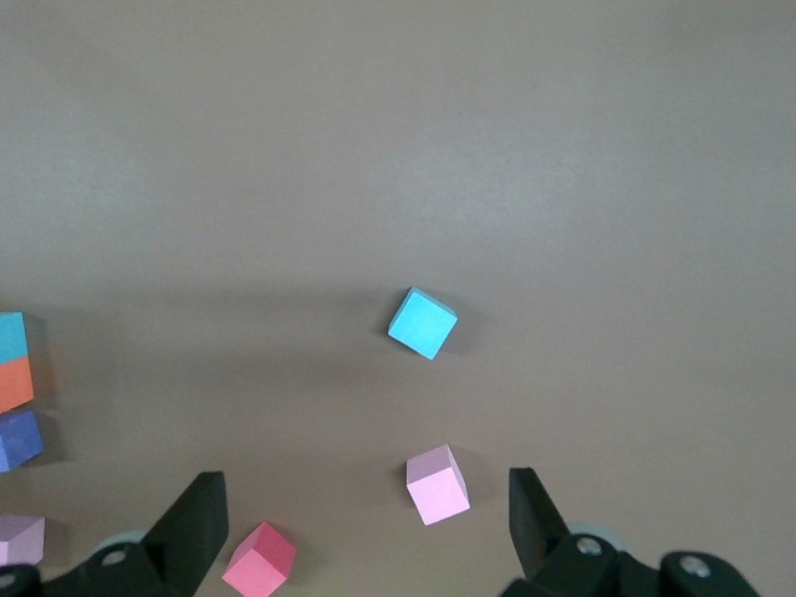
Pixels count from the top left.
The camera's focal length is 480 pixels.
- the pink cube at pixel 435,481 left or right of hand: right
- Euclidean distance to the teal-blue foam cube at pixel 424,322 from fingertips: 39.6 cm
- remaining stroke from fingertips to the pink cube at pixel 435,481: 39.3 cm
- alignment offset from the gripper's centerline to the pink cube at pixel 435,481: right: 5.7 cm, then down: 20.6 cm
